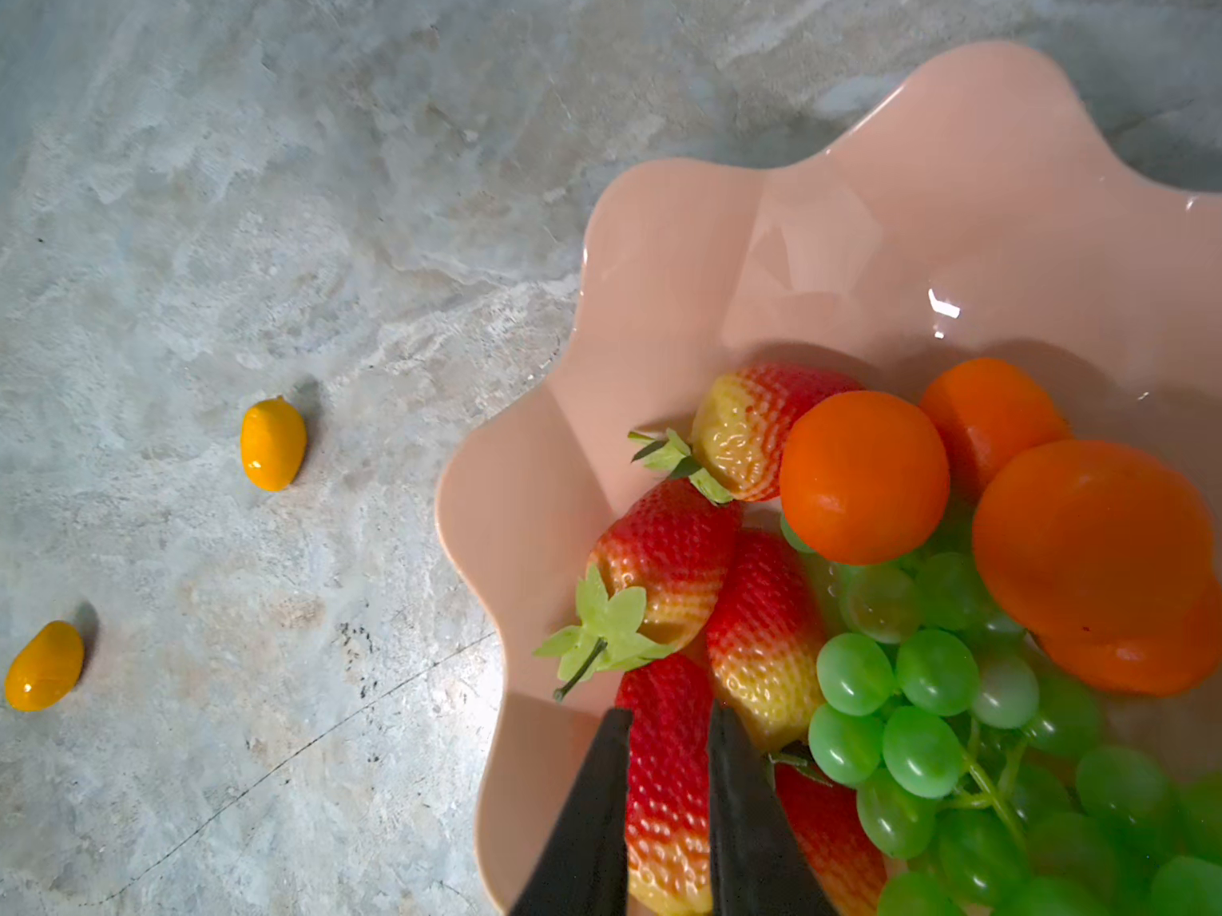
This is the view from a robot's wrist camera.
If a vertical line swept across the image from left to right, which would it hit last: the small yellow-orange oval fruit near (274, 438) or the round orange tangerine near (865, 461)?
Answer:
the round orange tangerine
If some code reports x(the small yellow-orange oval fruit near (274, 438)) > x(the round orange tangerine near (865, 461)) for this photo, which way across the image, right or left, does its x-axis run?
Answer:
left
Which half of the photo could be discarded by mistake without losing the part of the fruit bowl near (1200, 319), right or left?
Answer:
left
